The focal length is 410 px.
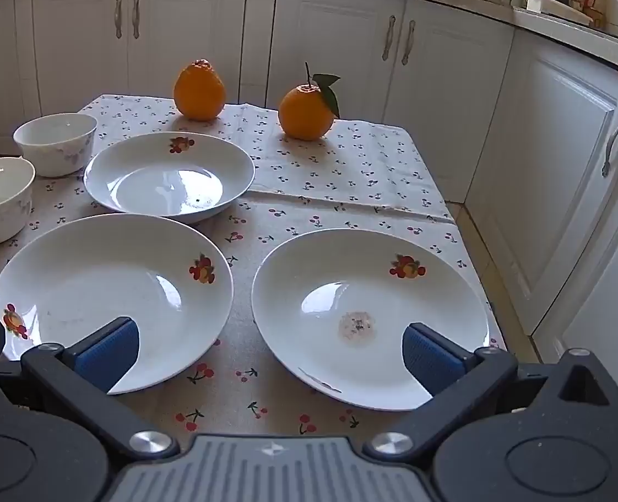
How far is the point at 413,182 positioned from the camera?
550 mm

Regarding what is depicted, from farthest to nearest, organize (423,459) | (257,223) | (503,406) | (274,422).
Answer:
(257,223)
(274,422)
(503,406)
(423,459)

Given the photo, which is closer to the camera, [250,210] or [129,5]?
[250,210]

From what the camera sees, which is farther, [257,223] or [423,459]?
[257,223]

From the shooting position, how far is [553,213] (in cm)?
90.6

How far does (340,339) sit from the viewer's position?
11.88 inches

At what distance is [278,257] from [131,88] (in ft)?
3.816

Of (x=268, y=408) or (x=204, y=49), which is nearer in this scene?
(x=268, y=408)

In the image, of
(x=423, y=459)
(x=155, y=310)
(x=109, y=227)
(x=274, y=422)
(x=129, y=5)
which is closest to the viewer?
(x=423, y=459)

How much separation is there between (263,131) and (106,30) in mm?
898

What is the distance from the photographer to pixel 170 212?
0.397m

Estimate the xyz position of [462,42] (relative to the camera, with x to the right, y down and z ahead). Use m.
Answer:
(0.495, -0.639, 1.103)

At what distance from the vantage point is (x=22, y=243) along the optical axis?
32.5 centimetres

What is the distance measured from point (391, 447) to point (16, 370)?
0.259 ft

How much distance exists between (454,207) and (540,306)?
24.85 inches

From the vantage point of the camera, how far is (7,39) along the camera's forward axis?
1.024 m

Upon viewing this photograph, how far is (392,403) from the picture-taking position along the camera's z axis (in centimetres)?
25.0

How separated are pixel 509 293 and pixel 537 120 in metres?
0.492

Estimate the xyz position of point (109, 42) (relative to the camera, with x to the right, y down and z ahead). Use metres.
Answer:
(-0.634, -0.672, 1.085)

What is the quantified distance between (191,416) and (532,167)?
3.614ft

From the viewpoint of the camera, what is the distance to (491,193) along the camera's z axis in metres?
1.274

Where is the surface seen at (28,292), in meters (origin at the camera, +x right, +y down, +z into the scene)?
(-0.216, 0.035, 0.263)

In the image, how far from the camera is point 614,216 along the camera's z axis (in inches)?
26.85
